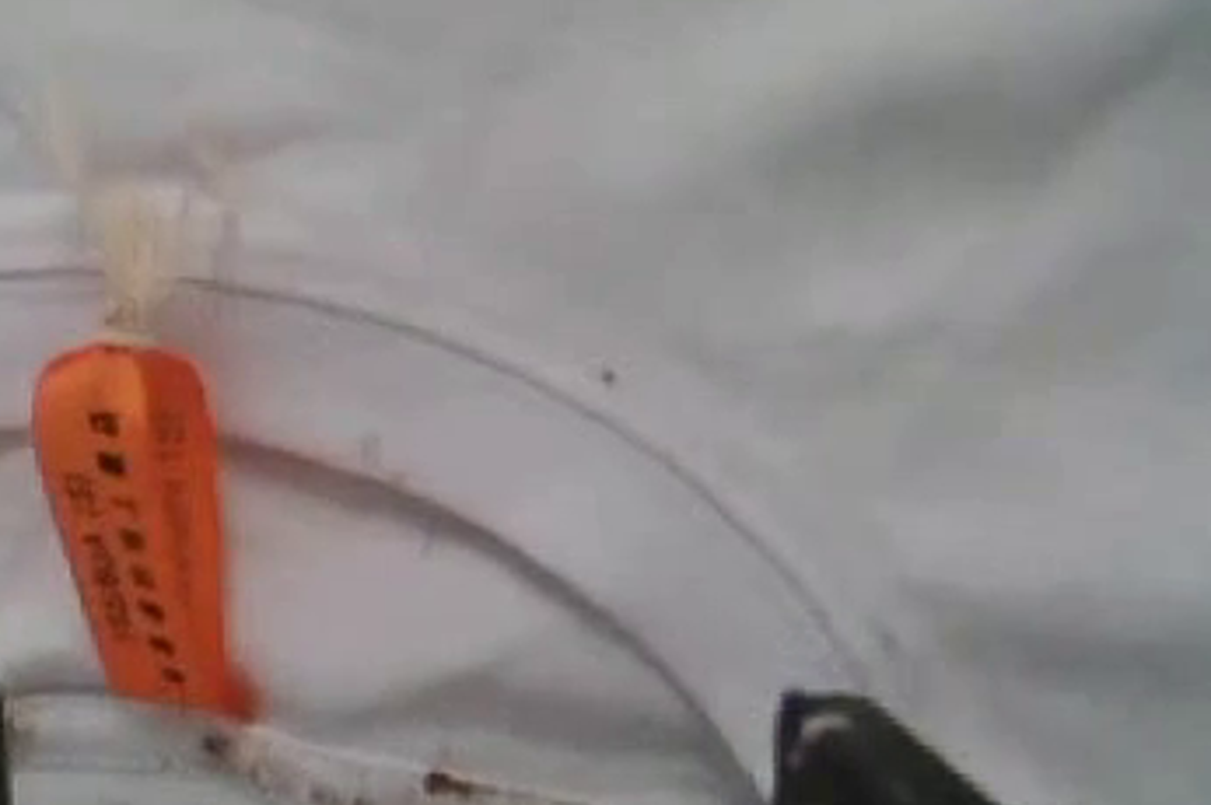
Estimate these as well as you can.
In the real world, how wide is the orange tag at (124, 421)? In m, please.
0.019 m
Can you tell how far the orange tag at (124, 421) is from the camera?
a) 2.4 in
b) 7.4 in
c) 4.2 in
b
